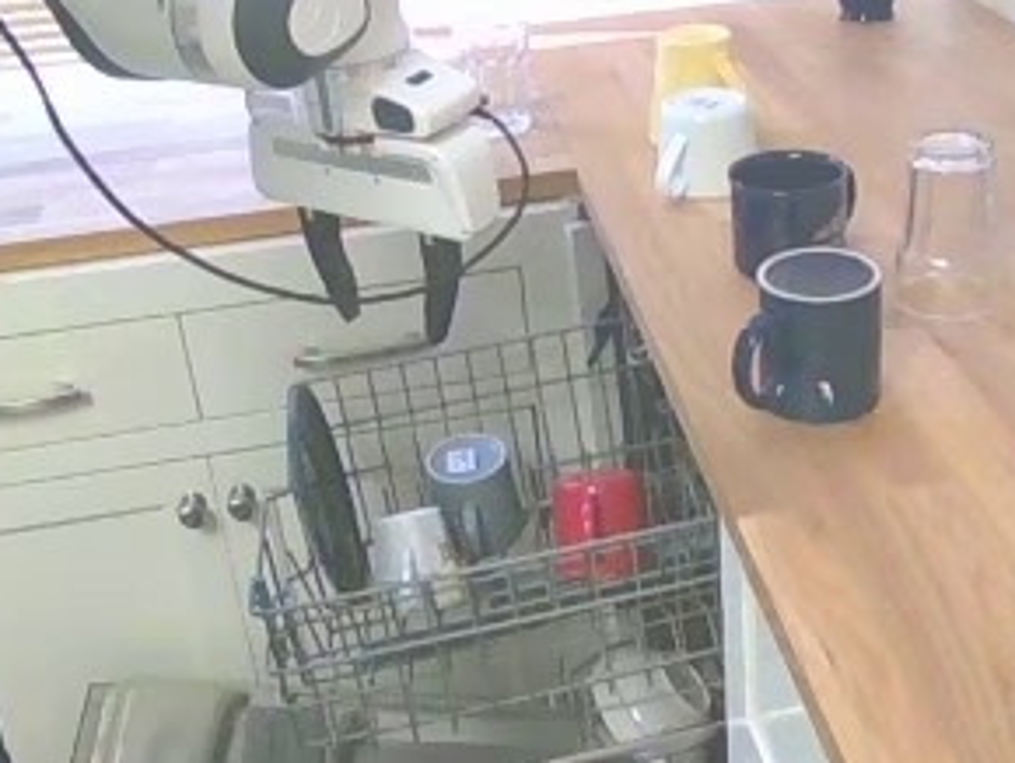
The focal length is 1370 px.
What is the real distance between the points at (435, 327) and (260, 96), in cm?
20.9
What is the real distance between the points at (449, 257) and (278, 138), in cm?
15.0
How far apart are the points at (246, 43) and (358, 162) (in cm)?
17.4
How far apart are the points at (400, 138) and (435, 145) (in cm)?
2.6
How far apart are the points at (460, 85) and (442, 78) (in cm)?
1.3
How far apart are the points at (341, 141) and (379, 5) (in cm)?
10.0
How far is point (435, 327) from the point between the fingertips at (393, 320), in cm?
5.2
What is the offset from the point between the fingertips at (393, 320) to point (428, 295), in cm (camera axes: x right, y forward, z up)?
3.4, -4.7, 2.1
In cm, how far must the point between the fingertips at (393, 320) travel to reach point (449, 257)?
8.6
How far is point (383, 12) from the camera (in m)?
0.90
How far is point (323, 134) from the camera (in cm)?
93.9
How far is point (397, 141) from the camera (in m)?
0.91
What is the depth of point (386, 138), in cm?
91.1
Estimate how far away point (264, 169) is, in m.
1.00
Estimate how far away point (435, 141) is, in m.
0.90
